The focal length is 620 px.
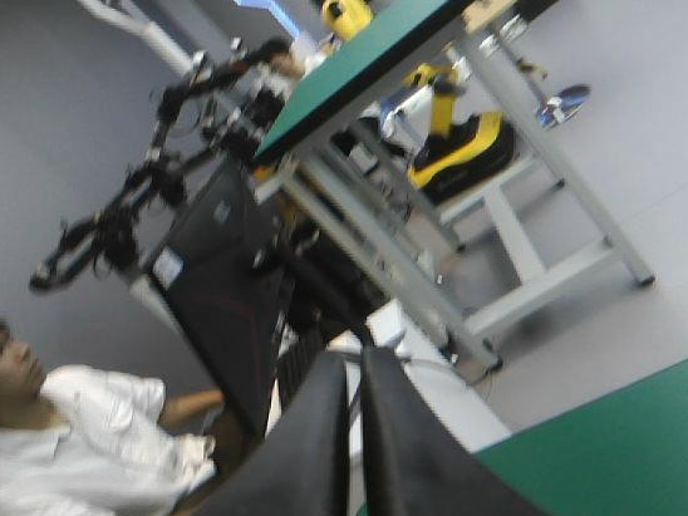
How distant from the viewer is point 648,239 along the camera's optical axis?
2073 mm

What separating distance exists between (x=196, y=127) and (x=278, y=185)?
514 millimetres

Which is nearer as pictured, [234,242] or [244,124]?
[234,242]

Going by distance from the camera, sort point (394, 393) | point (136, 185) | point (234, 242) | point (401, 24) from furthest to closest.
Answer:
point (136, 185)
point (401, 24)
point (234, 242)
point (394, 393)

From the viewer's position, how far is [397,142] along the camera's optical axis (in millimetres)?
3687

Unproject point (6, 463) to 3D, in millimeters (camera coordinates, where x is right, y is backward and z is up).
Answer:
(-787, -1490, -480)

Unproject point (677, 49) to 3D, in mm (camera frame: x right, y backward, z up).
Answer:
(1577, -2925, 989)

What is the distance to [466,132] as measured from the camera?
3.333 metres

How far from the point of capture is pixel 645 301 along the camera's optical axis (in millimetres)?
1885

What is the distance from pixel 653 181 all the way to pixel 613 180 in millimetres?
193

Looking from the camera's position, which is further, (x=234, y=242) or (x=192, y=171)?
(x=192, y=171)

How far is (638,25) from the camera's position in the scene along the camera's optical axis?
345.5 centimetres

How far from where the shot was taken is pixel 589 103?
311.8 centimetres

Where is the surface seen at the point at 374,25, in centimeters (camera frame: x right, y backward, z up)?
(10.1, -202.5, 76.9)

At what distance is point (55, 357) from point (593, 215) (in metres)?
1.955

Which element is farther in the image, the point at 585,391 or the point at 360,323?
the point at 585,391

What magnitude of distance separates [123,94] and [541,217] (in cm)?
254.0

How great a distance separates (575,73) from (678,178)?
5.027 ft

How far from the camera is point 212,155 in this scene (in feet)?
6.196

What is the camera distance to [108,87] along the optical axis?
3.623 m

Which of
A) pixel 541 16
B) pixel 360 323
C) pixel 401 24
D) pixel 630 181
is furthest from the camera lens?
pixel 541 16

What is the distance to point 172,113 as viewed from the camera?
185.1cm

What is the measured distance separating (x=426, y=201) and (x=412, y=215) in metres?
0.573
